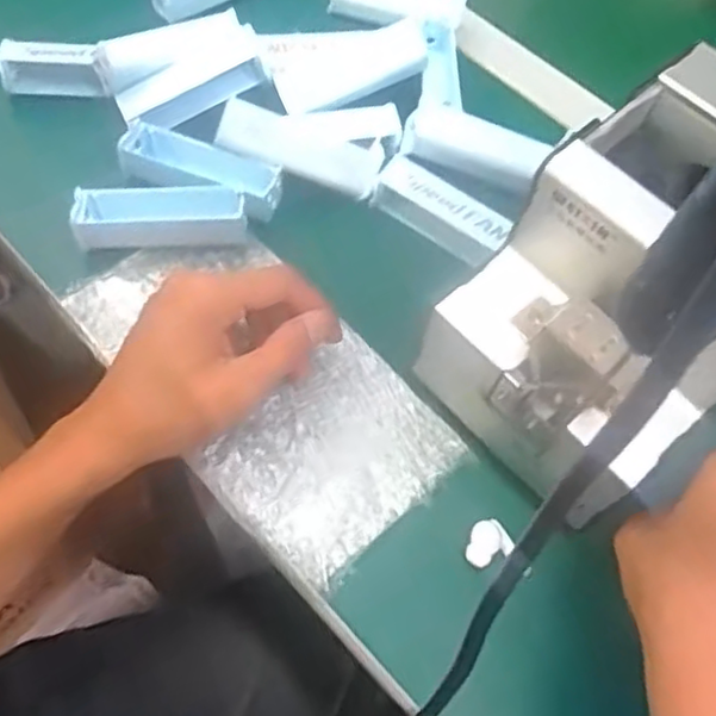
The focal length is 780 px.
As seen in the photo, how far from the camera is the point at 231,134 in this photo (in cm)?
46.6

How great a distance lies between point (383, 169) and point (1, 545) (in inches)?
11.96

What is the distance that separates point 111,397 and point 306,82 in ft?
0.862

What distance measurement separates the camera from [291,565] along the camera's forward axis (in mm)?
398

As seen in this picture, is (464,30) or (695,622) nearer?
(695,622)

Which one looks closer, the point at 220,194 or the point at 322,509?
the point at 322,509

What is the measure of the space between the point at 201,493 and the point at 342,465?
0.724 meters

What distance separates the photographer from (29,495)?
37.9cm

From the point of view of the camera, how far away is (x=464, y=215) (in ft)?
1.566

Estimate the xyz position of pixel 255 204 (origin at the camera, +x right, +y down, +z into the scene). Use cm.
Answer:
(-6.3, -9.5, 47.1)

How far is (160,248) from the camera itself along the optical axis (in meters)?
0.463

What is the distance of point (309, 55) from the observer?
53.1 cm

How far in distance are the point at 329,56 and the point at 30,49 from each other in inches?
8.05

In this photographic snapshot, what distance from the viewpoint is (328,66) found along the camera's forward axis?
20.53 inches

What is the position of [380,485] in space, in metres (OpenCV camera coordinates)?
(0.011, 0.067, 0.420)

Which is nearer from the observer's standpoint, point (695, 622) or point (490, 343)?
point (695, 622)

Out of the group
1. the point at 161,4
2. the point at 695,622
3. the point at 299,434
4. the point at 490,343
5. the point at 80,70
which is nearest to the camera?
the point at 695,622

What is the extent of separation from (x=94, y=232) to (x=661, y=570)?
0.344 meters

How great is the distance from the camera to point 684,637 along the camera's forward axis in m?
0.301

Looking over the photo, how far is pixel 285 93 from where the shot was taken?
510 mm

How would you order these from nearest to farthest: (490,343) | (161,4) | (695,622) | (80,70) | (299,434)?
(695,622)
(490,343)
(299,434)
(80,70)
(161,4)

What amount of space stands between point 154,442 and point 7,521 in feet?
0.267

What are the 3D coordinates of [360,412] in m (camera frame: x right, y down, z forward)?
(0.001, 0.030, 0.437)
